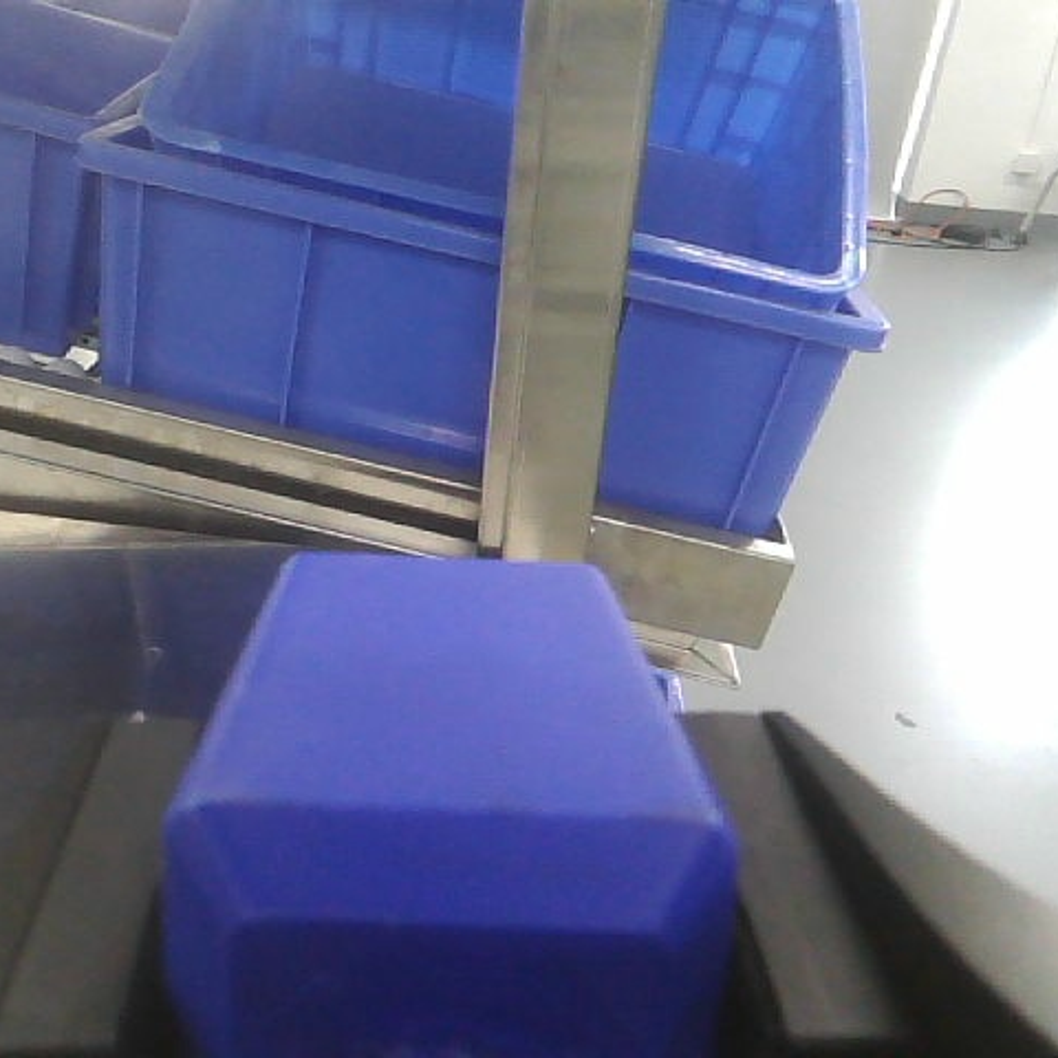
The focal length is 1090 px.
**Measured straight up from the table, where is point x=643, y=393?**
approximately 0.087 m

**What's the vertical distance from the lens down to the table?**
approximately 0.332 m

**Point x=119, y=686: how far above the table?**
approximately 0.000 m

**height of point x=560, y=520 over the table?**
approximately 0.034 m

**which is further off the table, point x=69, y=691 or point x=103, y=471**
point x=103, y=471

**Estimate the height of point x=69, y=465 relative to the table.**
approximately 0.025 m

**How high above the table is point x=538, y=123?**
approximately 0.250 m

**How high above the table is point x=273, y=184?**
approximately 0.191 m

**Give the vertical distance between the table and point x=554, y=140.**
approximately 0.243 m

